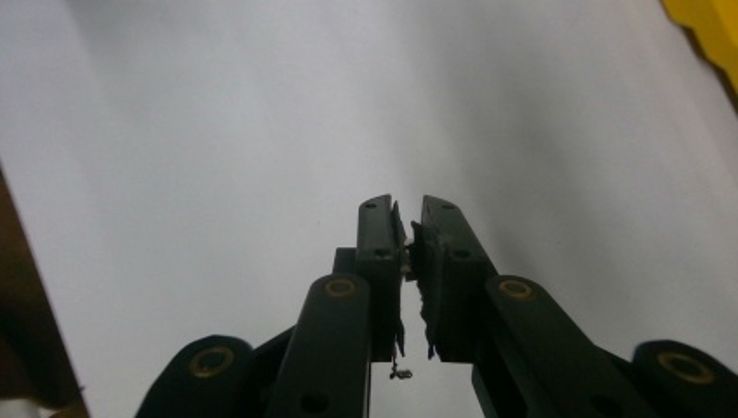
The surface at (573, 335) is at a depth of 2.3 inches.
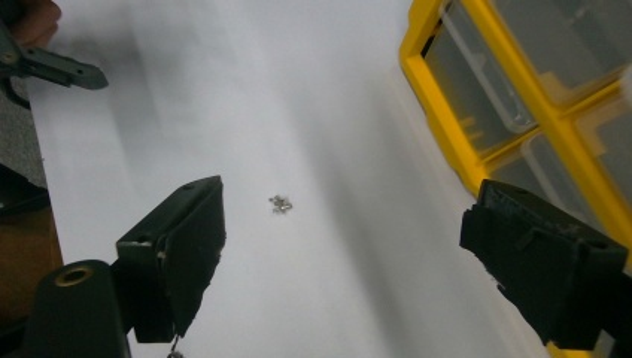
The surface at (282, 202) is at a depth of 11.7 inches.
